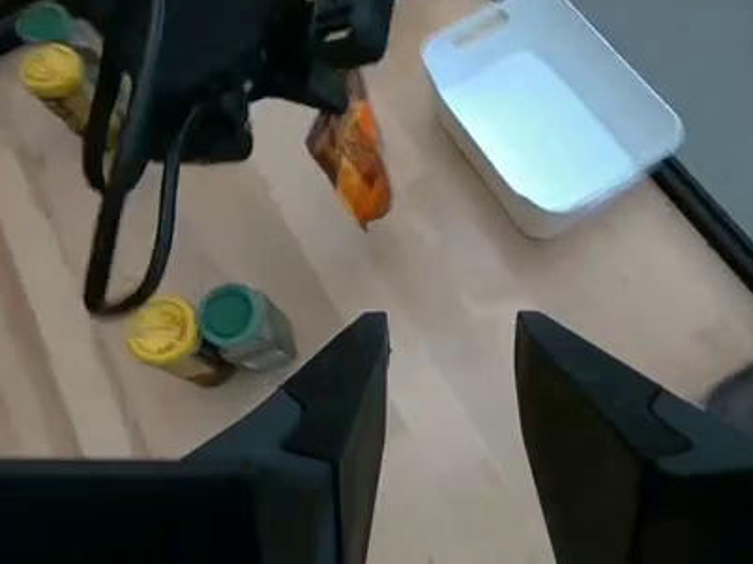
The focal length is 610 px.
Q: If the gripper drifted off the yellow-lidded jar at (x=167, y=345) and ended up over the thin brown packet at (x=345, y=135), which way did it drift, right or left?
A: right
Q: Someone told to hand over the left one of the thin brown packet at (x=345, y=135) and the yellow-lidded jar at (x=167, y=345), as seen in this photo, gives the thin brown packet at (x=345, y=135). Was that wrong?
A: yes
